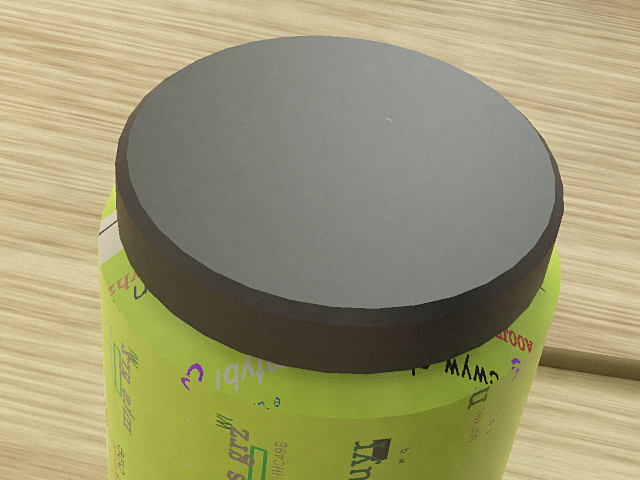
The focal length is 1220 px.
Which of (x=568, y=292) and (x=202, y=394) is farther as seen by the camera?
(x=568, y=292)

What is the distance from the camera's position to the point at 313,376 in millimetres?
197

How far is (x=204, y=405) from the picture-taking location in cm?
20.4

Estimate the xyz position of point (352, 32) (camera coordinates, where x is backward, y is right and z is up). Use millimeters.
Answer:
(-455, 12, 77)

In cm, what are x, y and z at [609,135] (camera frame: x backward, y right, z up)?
(-42.2, 10.0, 3.6)

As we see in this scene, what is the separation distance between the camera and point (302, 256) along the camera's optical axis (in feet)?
0.64

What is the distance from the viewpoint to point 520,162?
218 millimetres

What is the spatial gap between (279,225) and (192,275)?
0.057 ft

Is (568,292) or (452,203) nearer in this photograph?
(452,203)

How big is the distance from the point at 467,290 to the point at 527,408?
5.63 inches

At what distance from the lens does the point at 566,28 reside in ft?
1.54

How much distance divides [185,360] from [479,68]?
0.27m

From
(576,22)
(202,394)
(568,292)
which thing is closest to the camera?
(202,394)

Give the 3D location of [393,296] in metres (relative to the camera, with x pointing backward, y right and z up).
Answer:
(-0.190, 0.011, -0.009)

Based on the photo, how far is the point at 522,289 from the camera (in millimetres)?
201

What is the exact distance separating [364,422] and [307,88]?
2.61 inches

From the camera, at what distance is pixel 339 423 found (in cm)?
19.8

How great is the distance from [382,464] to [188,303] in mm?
44

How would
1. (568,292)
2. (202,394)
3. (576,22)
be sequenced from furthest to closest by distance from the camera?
(576,22)
(568,292)
(202,394)

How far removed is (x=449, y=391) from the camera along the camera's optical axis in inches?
7.94

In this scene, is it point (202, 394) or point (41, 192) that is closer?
point (202, 394)

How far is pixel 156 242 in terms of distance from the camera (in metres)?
0.20

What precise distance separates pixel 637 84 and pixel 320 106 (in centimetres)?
25.2
